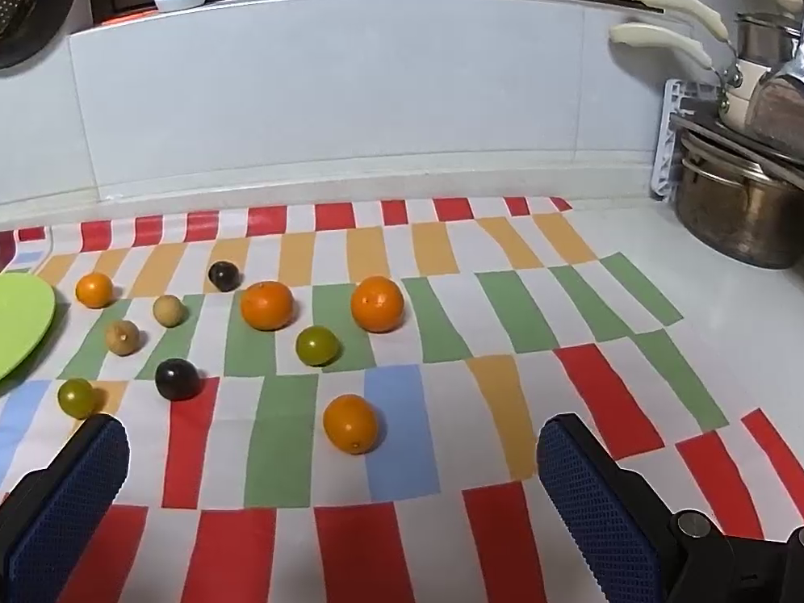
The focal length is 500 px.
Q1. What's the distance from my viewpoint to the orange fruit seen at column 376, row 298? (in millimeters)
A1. around 363 millimeters

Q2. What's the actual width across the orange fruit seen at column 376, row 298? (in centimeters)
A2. around 3.9 centimeters

